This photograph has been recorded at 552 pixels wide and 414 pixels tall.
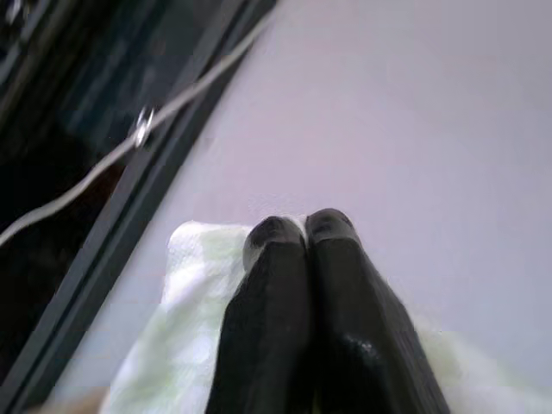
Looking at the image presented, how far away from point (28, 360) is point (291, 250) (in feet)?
2.739

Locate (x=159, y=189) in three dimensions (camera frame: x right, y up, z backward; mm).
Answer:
(-224, 25, -666)

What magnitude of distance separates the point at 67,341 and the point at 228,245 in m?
0.762

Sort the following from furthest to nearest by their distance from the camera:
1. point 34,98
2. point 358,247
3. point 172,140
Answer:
point 34,98 > point 172,140 > point 358,247

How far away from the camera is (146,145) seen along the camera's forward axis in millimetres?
643

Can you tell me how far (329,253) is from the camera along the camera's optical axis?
0.071 m

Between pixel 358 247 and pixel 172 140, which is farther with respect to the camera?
pixel 172 140

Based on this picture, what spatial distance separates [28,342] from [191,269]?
79.4cm

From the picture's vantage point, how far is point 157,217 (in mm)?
687

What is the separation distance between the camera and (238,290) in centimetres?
7.0

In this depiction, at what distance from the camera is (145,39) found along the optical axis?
3.090 feet

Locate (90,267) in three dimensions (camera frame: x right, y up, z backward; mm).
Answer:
(-363, -128, -677)

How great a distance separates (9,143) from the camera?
3.144ft

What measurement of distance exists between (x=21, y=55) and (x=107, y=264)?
646mm

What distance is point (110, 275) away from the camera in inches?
27.07

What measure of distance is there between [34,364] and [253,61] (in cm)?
72.6

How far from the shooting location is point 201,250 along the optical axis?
0.105m

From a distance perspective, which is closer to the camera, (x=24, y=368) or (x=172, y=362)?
(x=172, y=362)

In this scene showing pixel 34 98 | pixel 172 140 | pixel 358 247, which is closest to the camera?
pixel 358 247

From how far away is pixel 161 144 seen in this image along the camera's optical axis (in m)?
0.642

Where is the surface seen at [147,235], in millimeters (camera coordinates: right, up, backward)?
(-259, -67, -697)

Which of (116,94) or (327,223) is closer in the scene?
(327,223)

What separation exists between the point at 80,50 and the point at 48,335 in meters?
0.740
